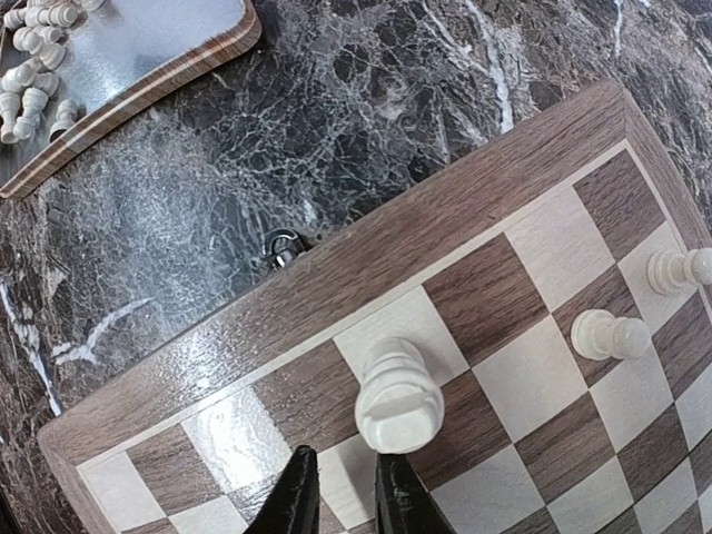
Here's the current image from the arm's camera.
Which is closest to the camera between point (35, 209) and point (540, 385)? Point (540, 385).
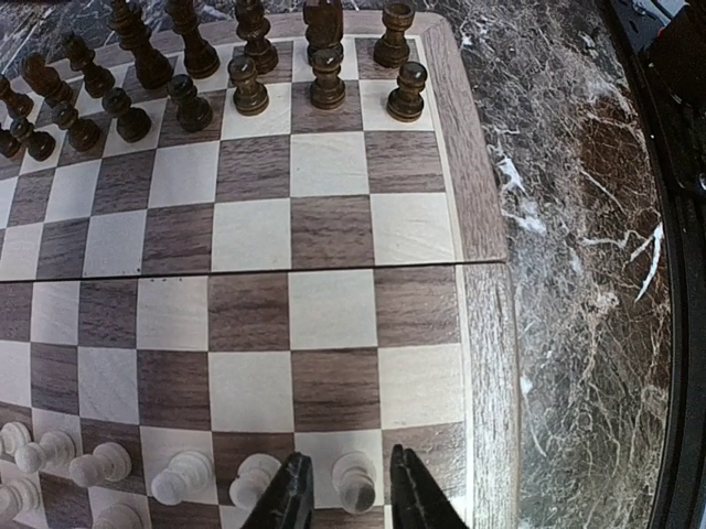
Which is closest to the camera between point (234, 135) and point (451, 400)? Point (451, 400).
